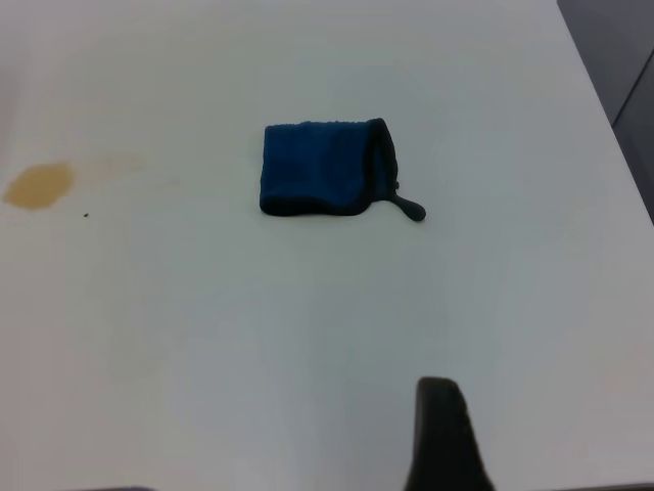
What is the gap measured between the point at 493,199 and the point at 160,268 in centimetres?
30.3

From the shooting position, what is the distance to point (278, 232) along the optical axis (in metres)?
0.554

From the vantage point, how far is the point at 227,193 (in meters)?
0.580

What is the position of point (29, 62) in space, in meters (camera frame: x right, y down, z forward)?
(-0.320, -0.205, 0.686)

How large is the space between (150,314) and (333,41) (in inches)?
14.79

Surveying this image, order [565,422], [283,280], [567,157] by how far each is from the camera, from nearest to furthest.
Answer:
1. [565,422]
2. [283,280]
3. [567,157]

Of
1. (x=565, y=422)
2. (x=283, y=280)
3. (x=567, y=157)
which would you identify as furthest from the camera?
(x=567, y=157)

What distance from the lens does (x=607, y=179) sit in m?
0.583

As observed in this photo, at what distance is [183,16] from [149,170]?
0.234m

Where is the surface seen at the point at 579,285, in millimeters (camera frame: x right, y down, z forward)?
(214, 29, 520)

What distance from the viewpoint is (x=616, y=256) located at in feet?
1.758

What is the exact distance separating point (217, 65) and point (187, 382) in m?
0.362

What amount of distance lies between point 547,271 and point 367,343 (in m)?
0.167

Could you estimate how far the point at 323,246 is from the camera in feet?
1.788

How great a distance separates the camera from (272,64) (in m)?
0.679

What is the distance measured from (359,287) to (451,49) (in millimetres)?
322

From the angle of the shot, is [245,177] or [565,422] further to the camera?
[245,177]

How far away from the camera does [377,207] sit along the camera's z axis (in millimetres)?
568

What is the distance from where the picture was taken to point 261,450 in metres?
0.450

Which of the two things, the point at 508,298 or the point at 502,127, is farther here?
the point at 502,127

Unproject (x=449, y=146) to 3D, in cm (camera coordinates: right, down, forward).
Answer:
(12.4, -10.1, 60.8)

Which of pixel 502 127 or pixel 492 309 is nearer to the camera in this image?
pixel 492 309

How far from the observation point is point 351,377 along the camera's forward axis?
18.83 inches
